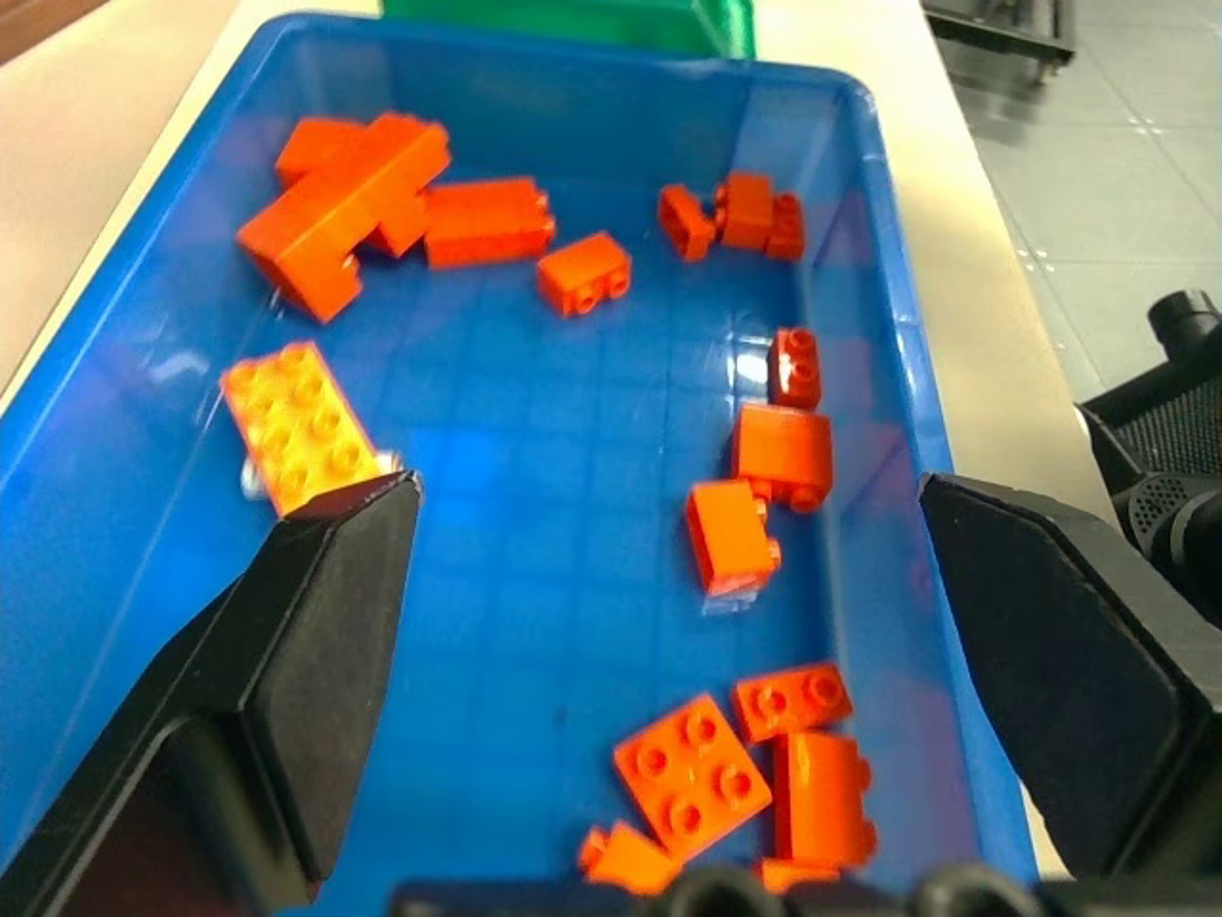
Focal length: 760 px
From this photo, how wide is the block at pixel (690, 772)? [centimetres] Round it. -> Close to 3 cm.
